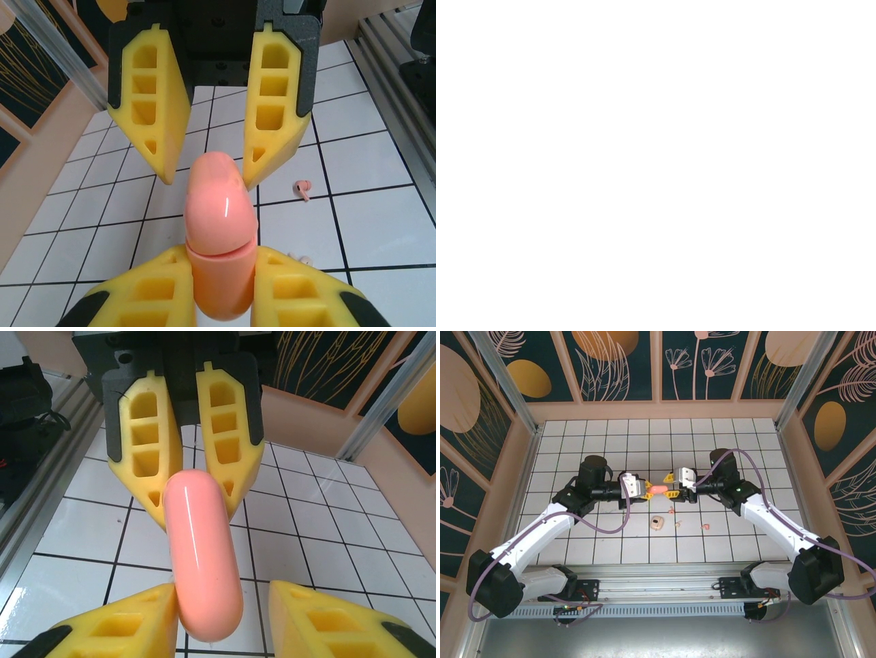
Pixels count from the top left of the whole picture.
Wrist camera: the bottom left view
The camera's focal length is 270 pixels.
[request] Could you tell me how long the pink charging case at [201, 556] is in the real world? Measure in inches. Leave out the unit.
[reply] 2
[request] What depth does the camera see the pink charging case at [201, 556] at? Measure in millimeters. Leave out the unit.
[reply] 82
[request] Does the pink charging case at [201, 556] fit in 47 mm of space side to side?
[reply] yes
